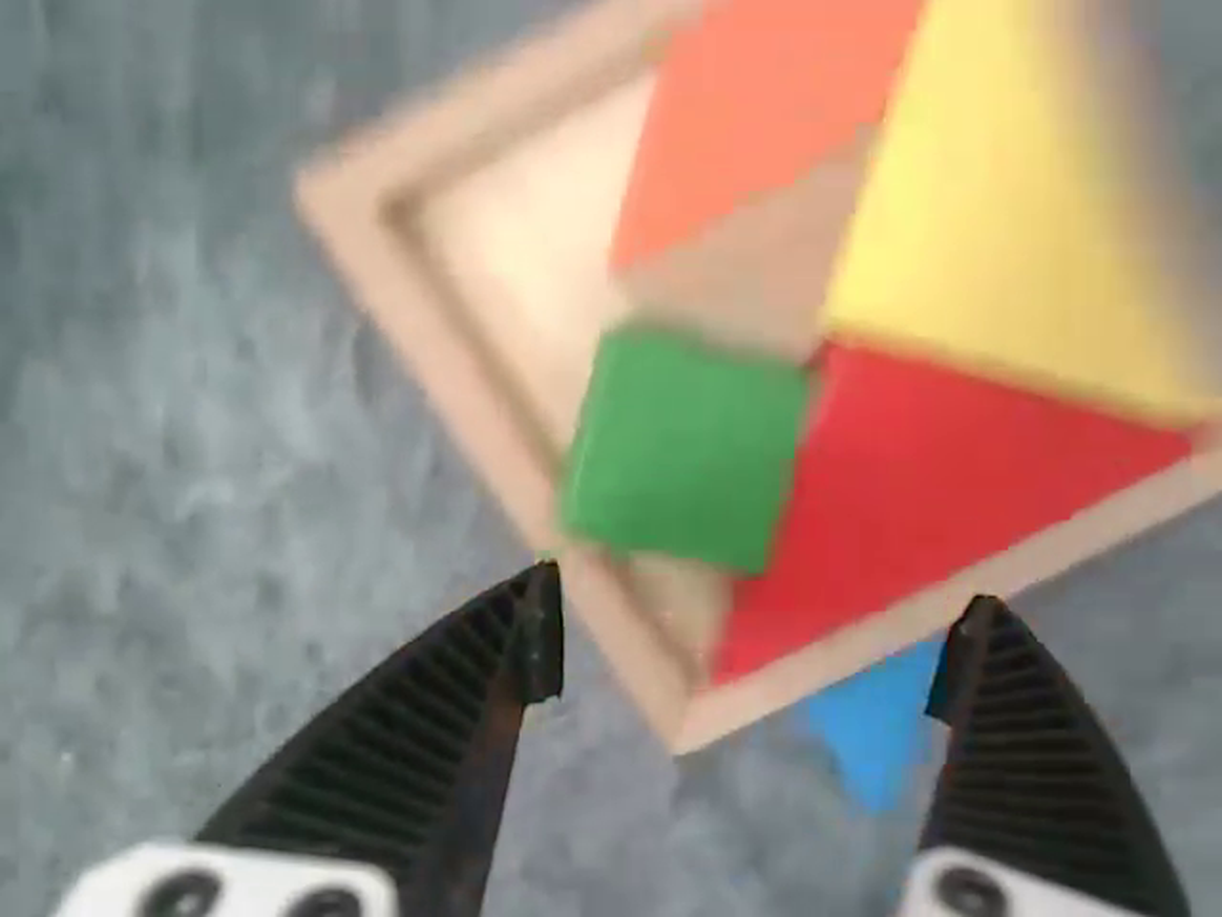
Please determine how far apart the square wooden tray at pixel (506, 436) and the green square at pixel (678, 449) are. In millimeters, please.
29 mm
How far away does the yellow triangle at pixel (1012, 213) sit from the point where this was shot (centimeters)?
13.7 cm
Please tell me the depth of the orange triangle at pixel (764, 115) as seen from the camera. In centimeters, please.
13.3 cm
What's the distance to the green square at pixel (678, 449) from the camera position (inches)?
5.6 in
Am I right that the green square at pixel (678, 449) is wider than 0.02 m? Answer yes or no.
yes
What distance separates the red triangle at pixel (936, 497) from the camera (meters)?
0.149 m
